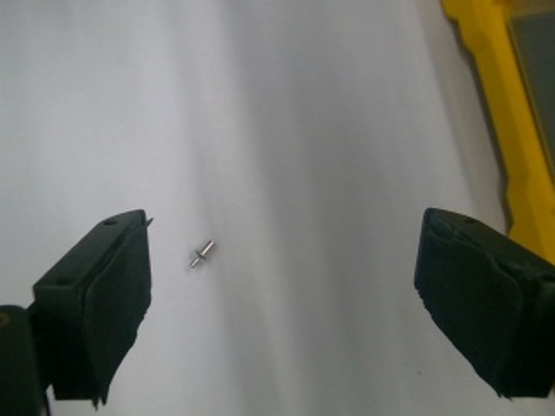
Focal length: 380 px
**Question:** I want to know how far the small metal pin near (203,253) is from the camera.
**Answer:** Looks like 190 mm.

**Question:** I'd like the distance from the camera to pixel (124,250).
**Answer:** Around 76 mm.

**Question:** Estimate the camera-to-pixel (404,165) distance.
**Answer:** About 222 mm from the camera.

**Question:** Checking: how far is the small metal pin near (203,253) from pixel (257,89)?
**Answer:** Around 96 mm, point to point.

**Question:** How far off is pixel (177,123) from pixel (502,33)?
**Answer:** roughly 186 mm

